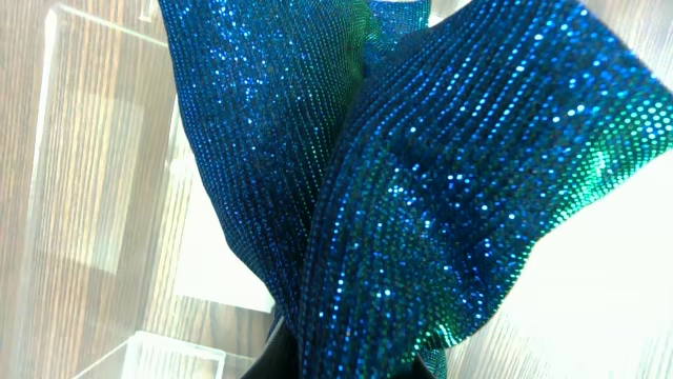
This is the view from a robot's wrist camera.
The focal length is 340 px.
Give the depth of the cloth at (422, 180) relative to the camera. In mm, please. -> 74
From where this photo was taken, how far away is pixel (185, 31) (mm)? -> 103
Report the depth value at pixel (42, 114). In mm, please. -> 235
